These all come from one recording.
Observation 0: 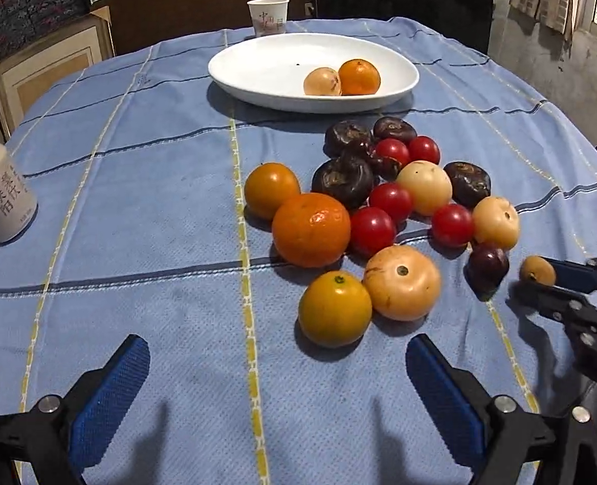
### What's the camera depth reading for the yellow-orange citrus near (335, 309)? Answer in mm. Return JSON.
{"result_mm": 142}

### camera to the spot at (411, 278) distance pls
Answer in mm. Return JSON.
{"result_mm": 156}

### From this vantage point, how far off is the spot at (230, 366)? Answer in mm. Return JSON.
{"result_mm": 153}

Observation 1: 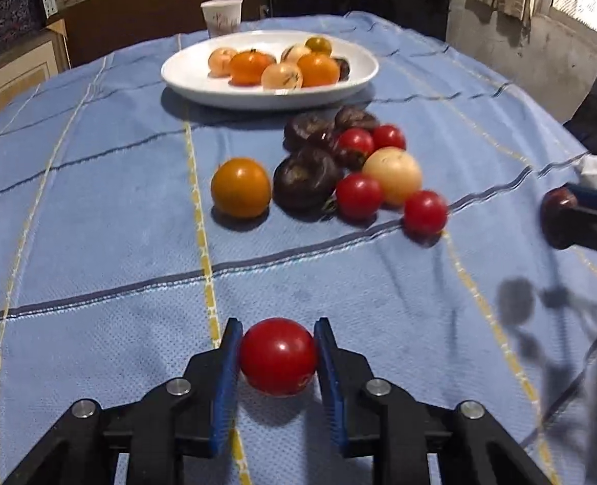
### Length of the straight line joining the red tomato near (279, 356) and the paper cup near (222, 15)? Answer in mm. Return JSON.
{"result_mm": 530}

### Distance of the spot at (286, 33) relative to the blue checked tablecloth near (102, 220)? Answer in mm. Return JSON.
{"result_mm": 382}

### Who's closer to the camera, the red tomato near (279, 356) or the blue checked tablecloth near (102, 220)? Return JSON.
{"result": "red tomato"}

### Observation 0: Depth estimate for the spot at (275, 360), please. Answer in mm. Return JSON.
{"result_mm": 155}

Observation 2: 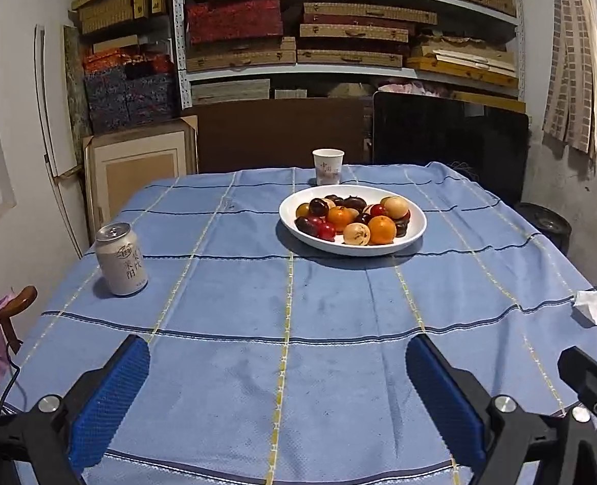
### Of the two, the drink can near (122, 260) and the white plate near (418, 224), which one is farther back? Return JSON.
{"result": "white plate"}

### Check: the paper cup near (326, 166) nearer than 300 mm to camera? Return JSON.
{"result": false}

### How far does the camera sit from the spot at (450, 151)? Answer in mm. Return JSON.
{"result_mm": 1449}

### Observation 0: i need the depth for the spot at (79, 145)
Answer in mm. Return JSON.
{"result_mm": 293}

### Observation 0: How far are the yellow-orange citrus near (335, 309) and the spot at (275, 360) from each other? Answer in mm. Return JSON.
{"result_mm": 44}

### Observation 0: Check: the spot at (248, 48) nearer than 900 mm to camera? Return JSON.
{"result": true}

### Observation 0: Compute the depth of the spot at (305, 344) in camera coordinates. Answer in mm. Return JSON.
{"result_mm": 163}

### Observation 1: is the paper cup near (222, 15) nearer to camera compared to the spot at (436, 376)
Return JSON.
{"result": false}

